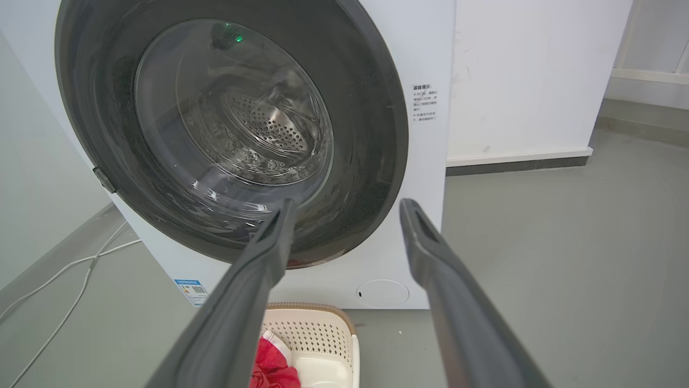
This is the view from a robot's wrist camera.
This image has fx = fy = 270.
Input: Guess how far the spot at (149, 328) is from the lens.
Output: 712 millimetres.
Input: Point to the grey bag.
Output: No grey bag visible.
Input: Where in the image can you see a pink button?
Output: Pink button not found.
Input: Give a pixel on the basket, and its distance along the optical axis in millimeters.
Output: (318, 339), 555 millimetres
